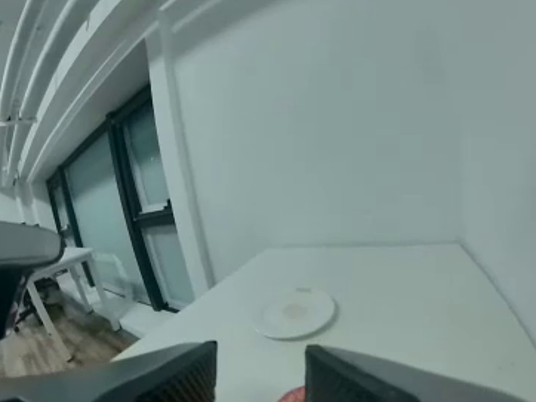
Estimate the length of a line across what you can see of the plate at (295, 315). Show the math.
True size ~ 14.5 cm
Edges: (252, 314), (335, 314)
Size in the image = 335 - 252 = 83 px
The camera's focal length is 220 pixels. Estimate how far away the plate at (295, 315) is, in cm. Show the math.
Depth = focal length * true size / size in the image = 220 * 14.5 / 83 = 38.4 cm
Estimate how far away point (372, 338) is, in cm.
27.9
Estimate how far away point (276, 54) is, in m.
0.586
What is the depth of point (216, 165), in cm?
82.2
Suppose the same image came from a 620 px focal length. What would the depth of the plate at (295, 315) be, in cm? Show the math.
Depth = focal length * true size / size in the image = 620 * 14.5 / 83 = 108.3 cm
